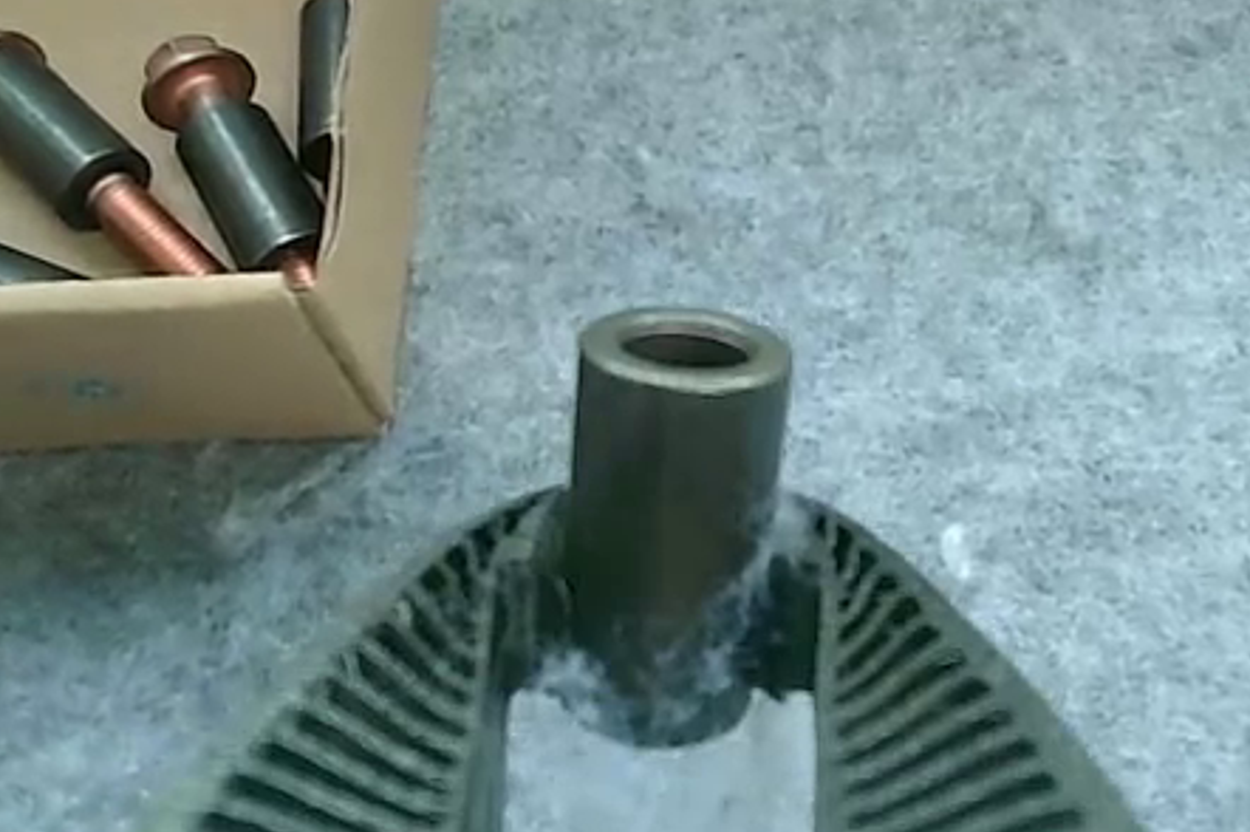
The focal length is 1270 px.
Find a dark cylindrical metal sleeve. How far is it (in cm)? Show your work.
Pixel: (258, 196)
Endpoints: (207, 204), (292, 158)
Apparent size = √((292 - 207)² + (204 - 158)²) = 97 px
True size ≈ 1.6 cm
Distance from the camera = focal length × true size / apparent size = 1270 × 1.6 / 97 = 20.9 cm
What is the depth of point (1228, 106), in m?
0.25
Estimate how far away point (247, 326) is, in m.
0.18
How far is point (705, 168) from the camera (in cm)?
24.3
